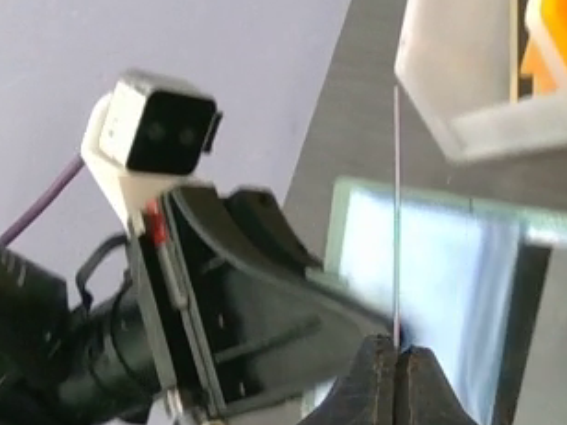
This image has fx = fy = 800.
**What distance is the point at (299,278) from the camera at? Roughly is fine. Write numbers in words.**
thirty-three centimetres

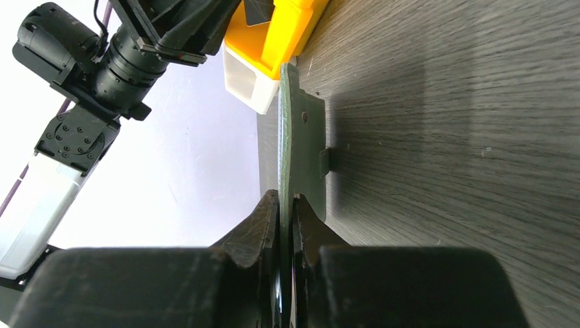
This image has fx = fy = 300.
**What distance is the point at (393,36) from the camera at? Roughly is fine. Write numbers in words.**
sixteen centimetres

